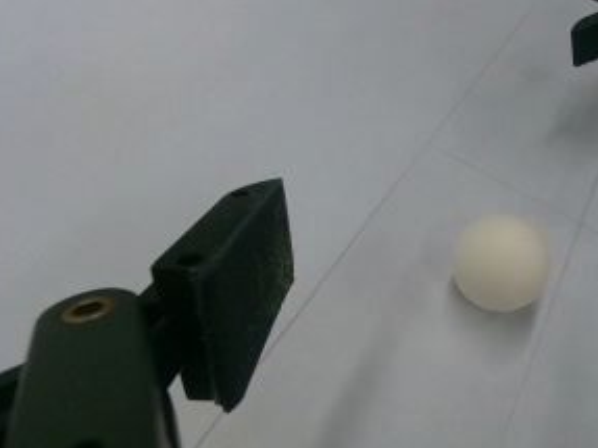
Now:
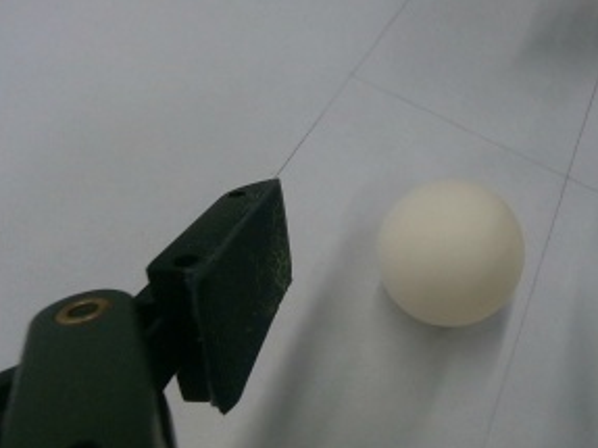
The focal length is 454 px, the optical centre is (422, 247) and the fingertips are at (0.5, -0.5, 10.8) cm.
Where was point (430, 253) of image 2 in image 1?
[490, 256]
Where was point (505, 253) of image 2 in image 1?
[538, 261]
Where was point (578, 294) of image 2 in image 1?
[587, 306]
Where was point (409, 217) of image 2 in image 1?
[475, 235]
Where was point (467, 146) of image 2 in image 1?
[509, 198]
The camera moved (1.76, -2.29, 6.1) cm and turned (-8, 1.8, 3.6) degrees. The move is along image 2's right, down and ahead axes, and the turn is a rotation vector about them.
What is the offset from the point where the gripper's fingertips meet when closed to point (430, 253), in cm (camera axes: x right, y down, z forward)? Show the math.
In image 1: (490, 256)
Lens distortion: small
Corrected for the turn = (490, 256) rotated by (8, -1.8, -3.6) degrees = (474, 189)
Shift in y = 189 - 253 = -64 px
Pixels from centre = 189 - 247 = -58 px
Depth = (focal length * move down - pixels from centre * move ahead) / shift = (454 * (-2.29) - (-58) * 6.1) / (-64) = (-1039.66 - (-353.8)) / (-64) = -685.86 / (-64) = 10.7 cm
Right of the camera = (x - centre x) * depth / focal length = (430 - 422) * 10.7 / 454 = 0.2 cm
Down from the camera = (y - centre y) * depth / focal length = (253 - 247) * 10.7 / 454 = 0.1 cm
From the fingertips = (right, down, depth) - fingertips = (0.2, 0.1, 10.7) - (0.5, -0.5, 10.8) = (-0.3, 0.6, -0.1) cm
Between the fingers? yes
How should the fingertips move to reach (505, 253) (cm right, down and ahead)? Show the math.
In image 1: (538, 261)
Lens distortion: small
Corrected for the turn = (538, 261) rotated by (8, -1.8, -3.6) degrees = (522, 191)
Shift in y = 191 - 253 = -62 px
Pixels from centre = 191 - 247 = -56 px
Depth = (focal length * move down - pixels from centre * move ahead) / shift = (454 * (-2.29) - (-56) * 6.1) / (-62) = (-1039.66 - (-341.6)) / (-62) = -698.06 / (-62) = 11.3 cm
Right of the camera = (x - centre x) * depth / focal length = (505 - 422) * 11.3 / 454 = 2.1 cm
Down from the camera = (y - centre y) * depth / focal length = (253 - 247) * 11.3 / 454 = 0.1 cm
From the fingertips = (right, down, depth) - fingertips = (2.1, 0.1, 11.3) - (0.5, -0.5, 10.8) = (1.6, 0.6, 0.5) cm
Between the fingers? yes
